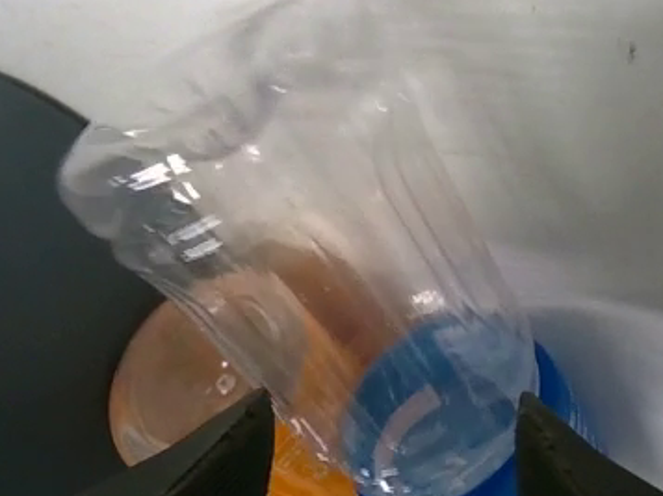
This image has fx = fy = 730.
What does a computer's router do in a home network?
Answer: A router passes data between the devices in the home and the internet.
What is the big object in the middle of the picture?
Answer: It is a clear, dented plastic container that looks like a bottle or cup.
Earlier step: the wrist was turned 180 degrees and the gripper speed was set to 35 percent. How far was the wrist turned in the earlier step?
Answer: The wrist was turned 180 degrees.
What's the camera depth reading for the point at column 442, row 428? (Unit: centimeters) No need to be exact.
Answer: 15 cm
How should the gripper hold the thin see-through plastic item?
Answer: Grip it lightly and close slowly, because its thin walls can crush easily.
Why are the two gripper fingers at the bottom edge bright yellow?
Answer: The gripper fingers at the bottom edge are not yellow; they are black.
